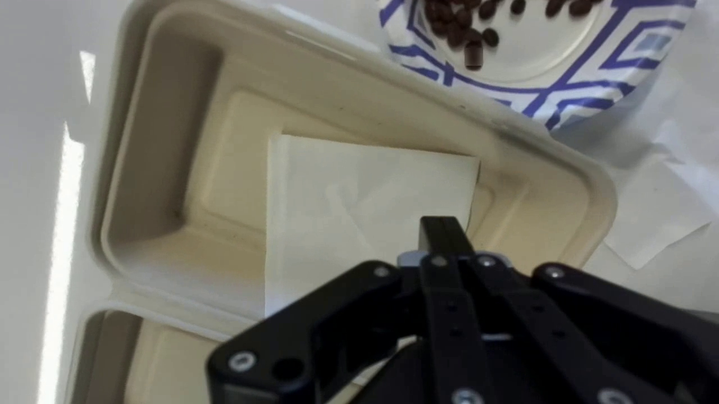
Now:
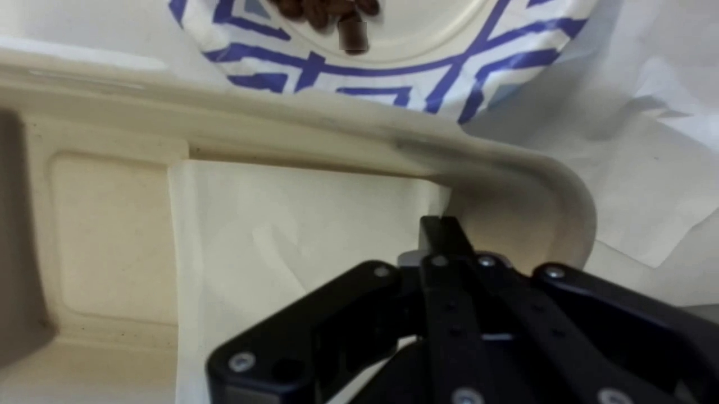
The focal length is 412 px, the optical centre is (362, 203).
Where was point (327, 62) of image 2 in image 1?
[455, 70]
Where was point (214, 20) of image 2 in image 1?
[407, 27]
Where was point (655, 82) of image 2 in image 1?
[667, 137]
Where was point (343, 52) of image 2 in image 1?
[464, 66]
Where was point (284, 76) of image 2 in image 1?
[437, 74]
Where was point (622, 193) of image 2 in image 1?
[625, 210]
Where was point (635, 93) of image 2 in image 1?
[652, 139]
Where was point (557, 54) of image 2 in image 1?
[613, 103]
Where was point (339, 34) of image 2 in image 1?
[464, 53]
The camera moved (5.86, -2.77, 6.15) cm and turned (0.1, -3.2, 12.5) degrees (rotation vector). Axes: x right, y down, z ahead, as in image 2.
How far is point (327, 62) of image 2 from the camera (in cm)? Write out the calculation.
Match in image 1: (455, 70)
Lens distortion: small
Without the rotation = (455, 70) rotated by (-0.1, 3.2, -12.5) degrees = (448, 49)
Shift in x = 448 - 327 = 121 px
Pixels from centre = 448 - 362 = 86 px
Depth = (focal length * move right - pixels from centre * move ahead) / shift = (412 * 5.86 - 86 * 6.15) / 121 = (2414.32 - 528.9) / 121 = 1885.42 / 121 = 15.6 cm
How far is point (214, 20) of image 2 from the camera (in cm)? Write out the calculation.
Match in image 1: (407, 27)
Lens distortion: small
Without the rotation = (407, 27) rotated by (-0.1, 3.2, -12.5) degrees = (391, 19)
Shift in x = 391 - 214 = 177 px
Pixels from centre = 391 - 362 = 29 px
Depth = (focal length * move right - pixels from centre * move ahead) / shift = (412 * 5.86 - 29 * 6.15) / 177 = (2414.32 - 178.35) / 177 = 2235.97 / 177 = 12.6 cm
